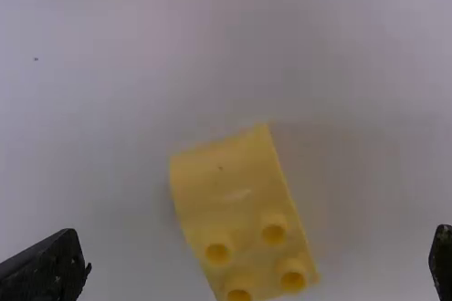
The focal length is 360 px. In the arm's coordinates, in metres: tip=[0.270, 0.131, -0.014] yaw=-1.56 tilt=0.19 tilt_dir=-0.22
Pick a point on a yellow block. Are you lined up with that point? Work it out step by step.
Yellow block: at (245, 222)
Where the gripper would land: (257, 243)
Error right in the picture: about -0.003 m
Error up in the picture: about 0.006 m
Picture right, in the arm's axes = (cos(yaw), sin(yaw)) = (cos(-1.56), sin(-1.56)) = (0.011, -1.000)
Picture up, in the arm's axes = (-sin(yaw), cos(yaw)) = (1.000, 0.011)
Move = error right * picture right + error up * picture up = -0.003 * (0.011, -1.000) + 0.006 * (1.000, 0.011) = (0.006, 0.003) m
Goal = tip + move = (0.270, 0.131) + (0.006, 0.003) = (0.276, 0.134) m
Length of the move = sqrt(0.006^2 + 0.003^2) = 0.007 m
Lined up (within 0.02 m)? 0.007 < 0.02, so yes
